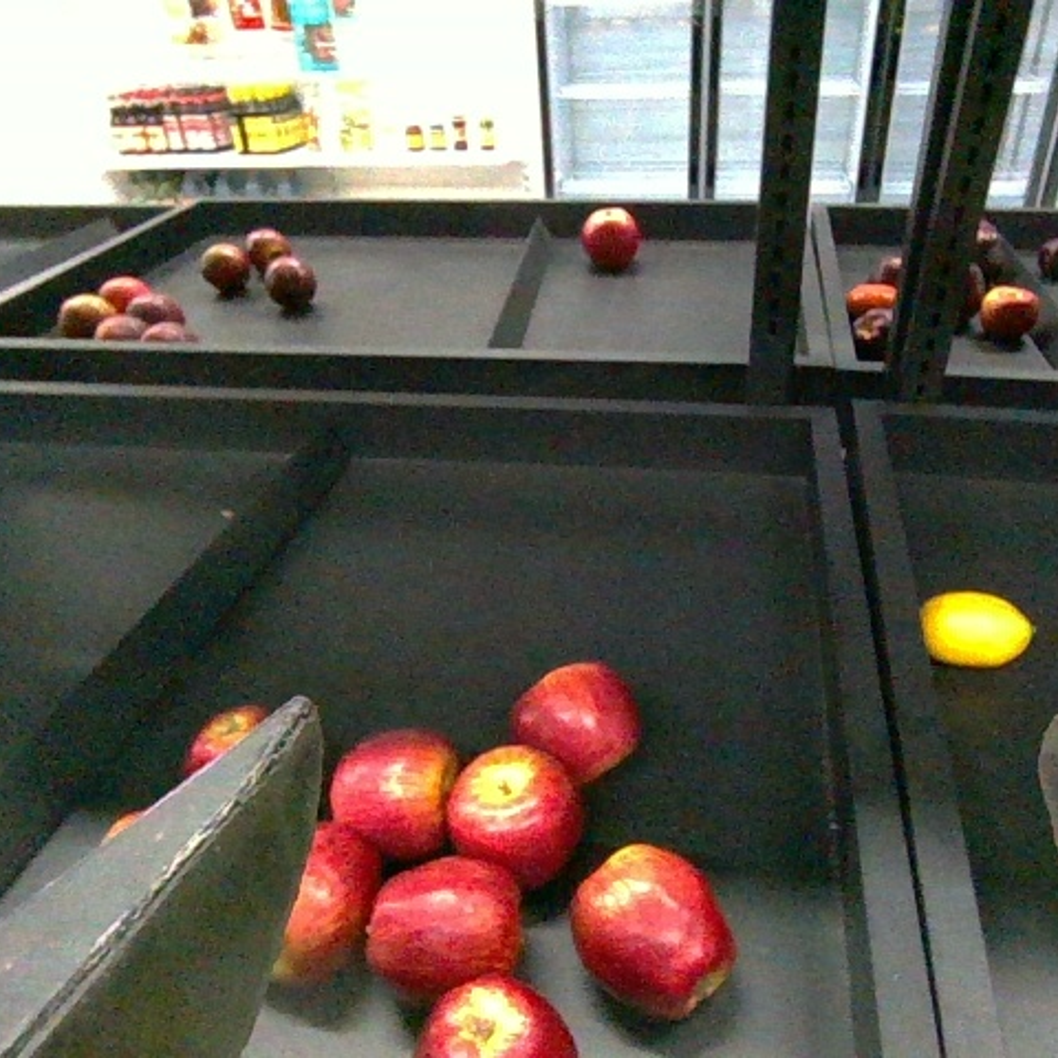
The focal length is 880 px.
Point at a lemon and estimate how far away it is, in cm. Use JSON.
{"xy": [973, 629], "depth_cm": 65.4}
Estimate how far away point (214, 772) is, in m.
0.084
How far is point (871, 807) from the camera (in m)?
0.499
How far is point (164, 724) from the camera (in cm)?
65.1
